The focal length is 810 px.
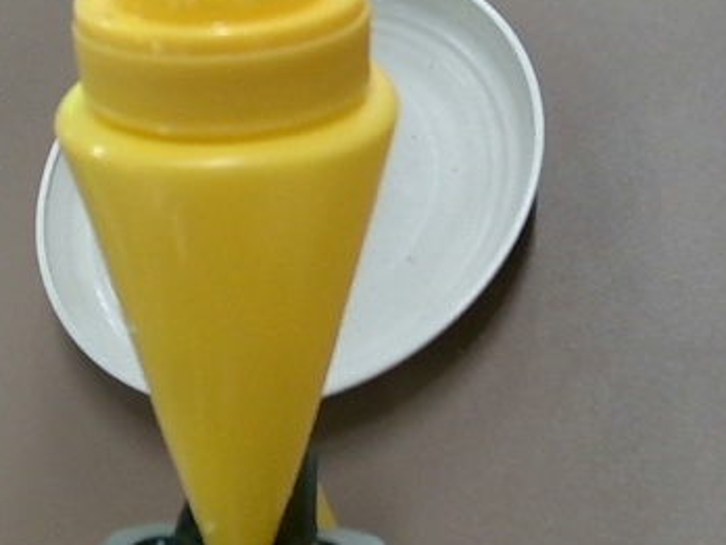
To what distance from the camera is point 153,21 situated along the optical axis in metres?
0.09

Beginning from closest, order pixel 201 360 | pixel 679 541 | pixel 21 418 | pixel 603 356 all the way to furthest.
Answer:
1. pixel 201 360
2. pixel 679 541
3. pixel 603 356
4. pixel 21 418

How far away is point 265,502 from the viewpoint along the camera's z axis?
0.12m

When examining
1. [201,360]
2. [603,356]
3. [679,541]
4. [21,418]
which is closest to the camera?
[201,360]

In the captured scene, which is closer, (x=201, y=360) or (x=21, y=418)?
(x=201, y=360)

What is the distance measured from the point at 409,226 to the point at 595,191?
0.07 metres

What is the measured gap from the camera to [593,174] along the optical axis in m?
0.29

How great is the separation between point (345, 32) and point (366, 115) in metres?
0.01

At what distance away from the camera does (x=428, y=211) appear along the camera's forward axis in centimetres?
29.3

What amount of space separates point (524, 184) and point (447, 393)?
7.3 centimetres

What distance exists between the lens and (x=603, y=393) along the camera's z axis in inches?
10.21

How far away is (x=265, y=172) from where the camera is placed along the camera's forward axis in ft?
0.30

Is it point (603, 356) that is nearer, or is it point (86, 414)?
point (603, 356)

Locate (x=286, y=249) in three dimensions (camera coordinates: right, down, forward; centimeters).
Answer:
(-0.9, -0.3, 9.5)

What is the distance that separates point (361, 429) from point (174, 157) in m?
0.20

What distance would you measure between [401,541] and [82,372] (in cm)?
13.8

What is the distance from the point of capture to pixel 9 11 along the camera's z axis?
413 mm

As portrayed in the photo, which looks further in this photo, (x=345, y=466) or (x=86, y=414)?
(x=86, y=414)

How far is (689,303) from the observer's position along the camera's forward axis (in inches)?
10.44

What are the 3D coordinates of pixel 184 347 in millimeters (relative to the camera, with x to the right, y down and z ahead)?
(-23, 9, 103)

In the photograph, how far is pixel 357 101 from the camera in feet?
0.31

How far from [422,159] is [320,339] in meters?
0.21

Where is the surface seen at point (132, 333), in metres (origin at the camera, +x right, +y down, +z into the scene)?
(-0.031, 0.008, 0.108)
